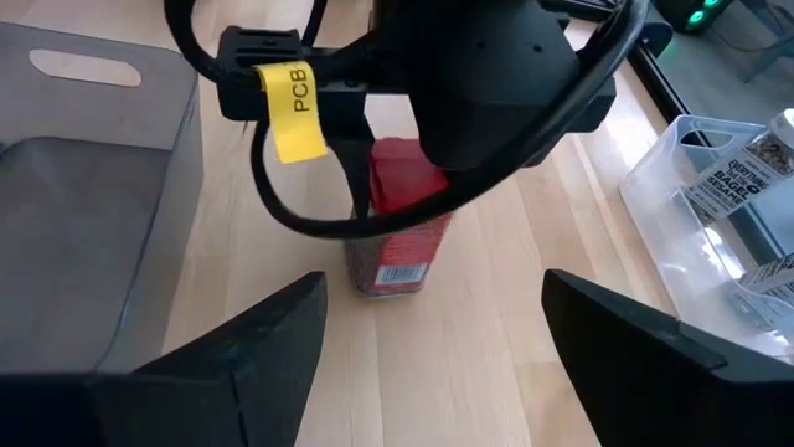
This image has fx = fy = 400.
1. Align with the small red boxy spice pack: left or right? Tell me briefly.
From what I can see, left.
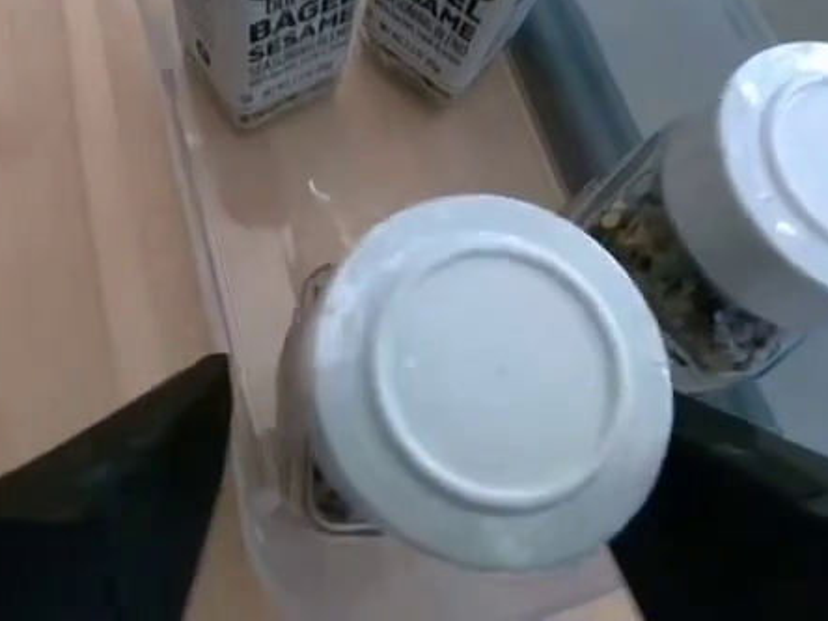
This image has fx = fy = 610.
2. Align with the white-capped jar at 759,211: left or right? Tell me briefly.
From what I can see, right.
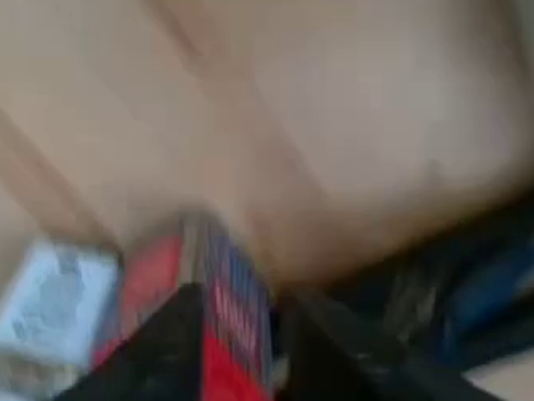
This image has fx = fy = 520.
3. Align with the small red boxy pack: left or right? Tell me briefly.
From what I can see, left.
